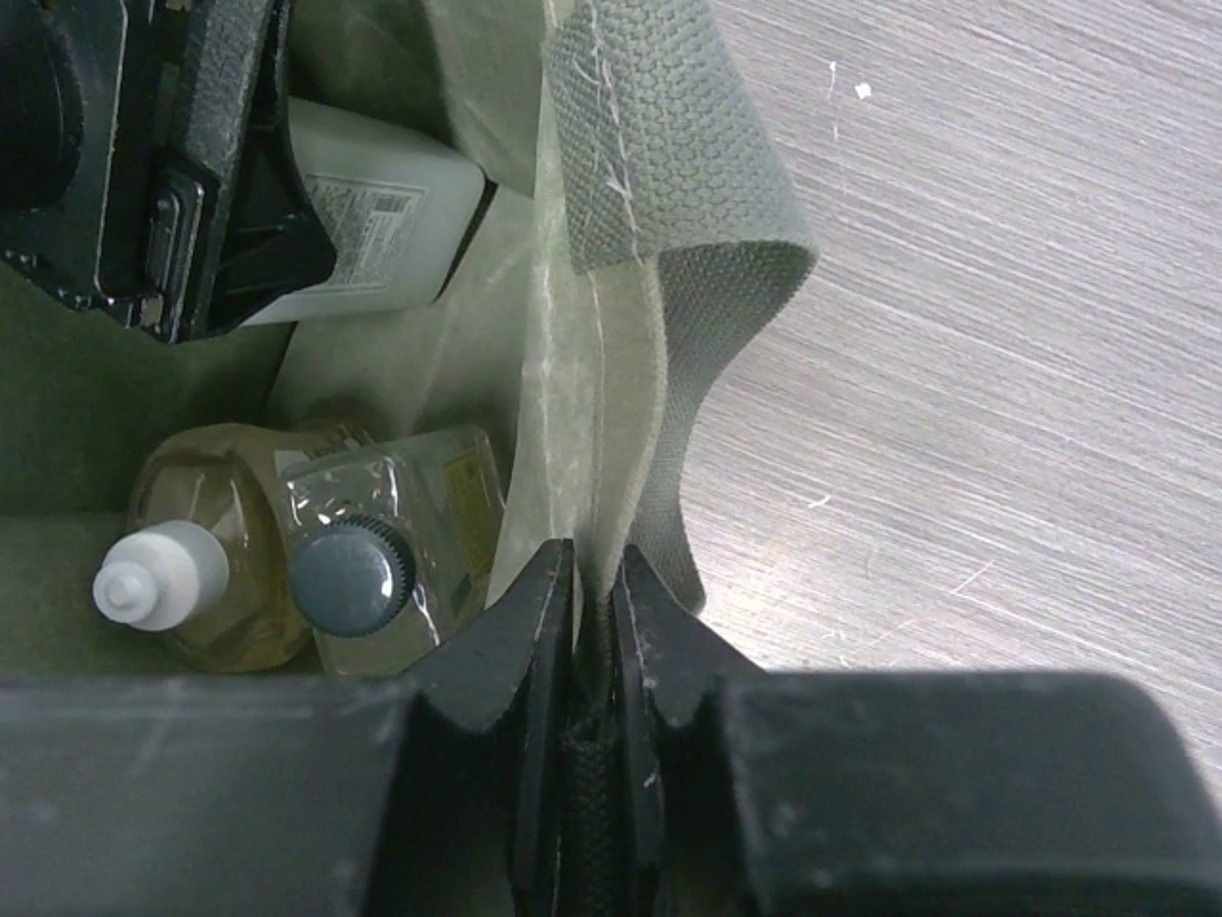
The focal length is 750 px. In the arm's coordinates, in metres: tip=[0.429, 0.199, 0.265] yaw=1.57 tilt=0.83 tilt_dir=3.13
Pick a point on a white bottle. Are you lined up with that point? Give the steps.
White bottle: pixel (384, 232)
Spot straight below the gripper: (589, 556)
Offset right in the picture ≈ -0.082 m
Offset up in the picture ≈ 0.105 m
Picture right, in the arm's axes = (cos(yaw), sin(yaw)) = (cos(1.57), sin(1.57)) = (0.001, 1.000)
Picture up, in the arm's axes = (-sin(yaw), cos(yaw)) = (-1.000, 0.001)
Move = offset right · picture right + offset up · picture up = -0.082 · (0.001, 1.000) + 0.105 · (-1.000, 0.001) = (-0.105, -0.082) m
New position = tip + move = (0.429, 0.199) + (-0.105, -0.082) = (0.324, 0.117) m
Distance to move = √((-0.105)² + (-0.082)²) = 0.133 m
Lined up (within 0.02 m)? 0.133 ≥ 0.02, so no
